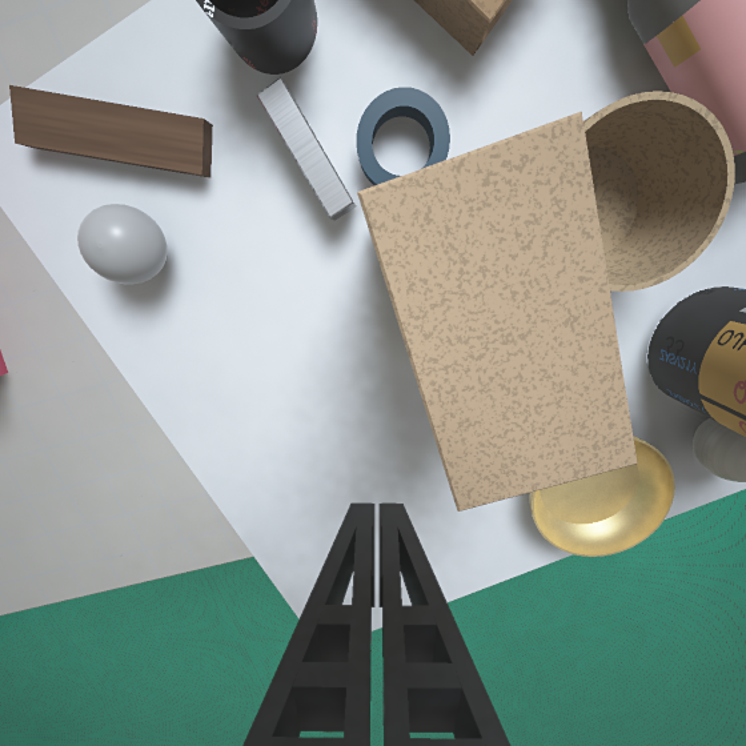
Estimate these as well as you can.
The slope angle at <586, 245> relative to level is 0°.
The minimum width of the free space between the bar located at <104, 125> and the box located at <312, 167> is 1.3 inches.
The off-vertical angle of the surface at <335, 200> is 90°.
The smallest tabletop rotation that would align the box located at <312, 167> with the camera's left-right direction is 59°.
